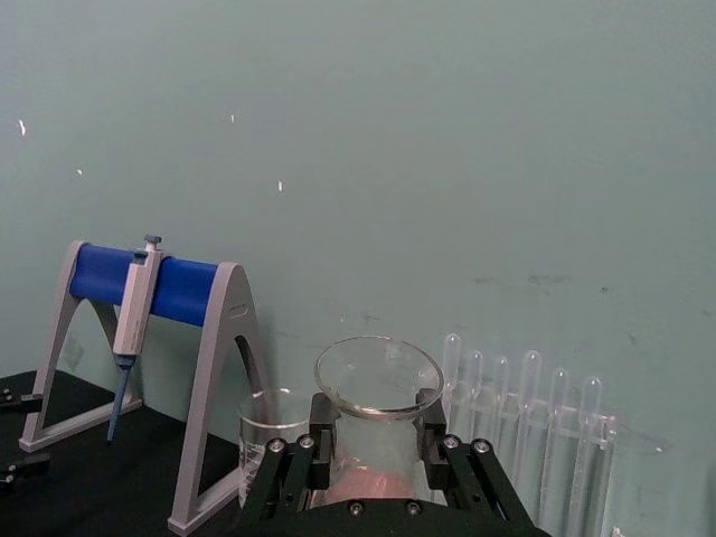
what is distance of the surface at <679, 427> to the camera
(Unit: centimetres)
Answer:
About 36 cm.
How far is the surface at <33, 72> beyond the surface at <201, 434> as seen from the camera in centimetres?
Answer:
Close to 32 cm.
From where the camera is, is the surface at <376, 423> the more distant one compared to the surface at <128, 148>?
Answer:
No.
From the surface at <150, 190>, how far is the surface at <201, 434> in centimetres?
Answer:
Roughly 38 cm.
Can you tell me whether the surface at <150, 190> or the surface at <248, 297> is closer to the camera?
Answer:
Pretty sure it's the surface at <248, 297>.
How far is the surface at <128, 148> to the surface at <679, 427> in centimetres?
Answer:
Close to 75 cm.
